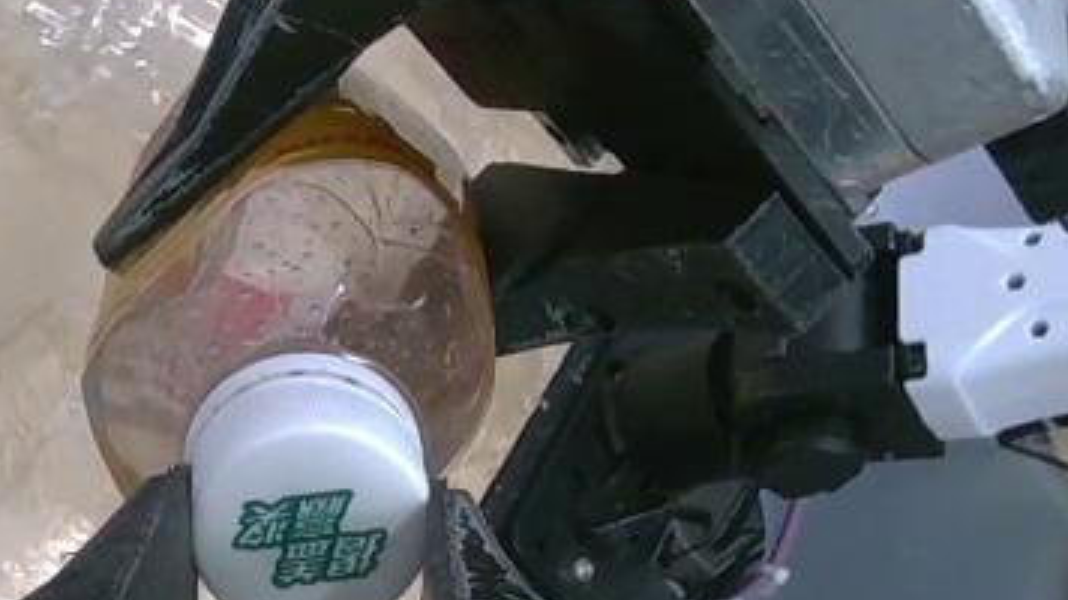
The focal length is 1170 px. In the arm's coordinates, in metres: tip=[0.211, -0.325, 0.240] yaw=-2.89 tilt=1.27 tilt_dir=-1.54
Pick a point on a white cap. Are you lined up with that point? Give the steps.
White cap: at (307, 445)
Where the gripper would land if lowered straight down: (305, 499)
Offset right in the image ≈ -0.009 m
Offset up in the image ≈ 0.003 m
Image right, in the arm's axes = (cos(yaw), sin(yaw)) = (cos(-2.89), sin(-2.89)) = (-0.969, -0.249)
Image up, in the arm's axes = (-sin(yaw), cos(yaw)) = (0.249, -0.969)
Move = offset right × image right + offset up × image up = -0.009 × (-0.969, -0.249) + 0.003 × (0.249, -0.969) = (0.009, -0.001) m
New position = tip + move = (0.211, -0.325) + (0.009, -0.001) = (0.220, -0.326) m
Length of the move = √(0.009² + (-0.001)²) = 0.009 m
Lined up (within 0.02 m)? 0.009 < 0.02, so yes
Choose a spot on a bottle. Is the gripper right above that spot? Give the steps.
Bottle: at (295, 343)
Where the gripper would land if lowered straight down: (305, 499)
Offset right in the image ≈ -0.002 m
Offset up in the image ≈ 0.021 m
Image right, in the arm's axes = (cos(yaw), sin(yaw)) = (cos(-2.89), sin(-2.89)) = (-0.969, -0.249)
Image up, in the arm's axes = (-sin(yaw), cos(yaw)) = (0.249, -0.969)
Move = offset right × image right + offset up × image up = -0.002 × (-0.969, -0.249) + 0.021 × (0.249, -0.969) = (0.007, -0.020) m
New position = tip + move = (0.211, -0.325) + (0.007, -0.020) = (0.218, -0.345) m
Length of the move = √(0.007² + (-0.020)²) = 0.021 m
Lined up (within 0.02 m)? 0.021 ≥ 0.02, so no
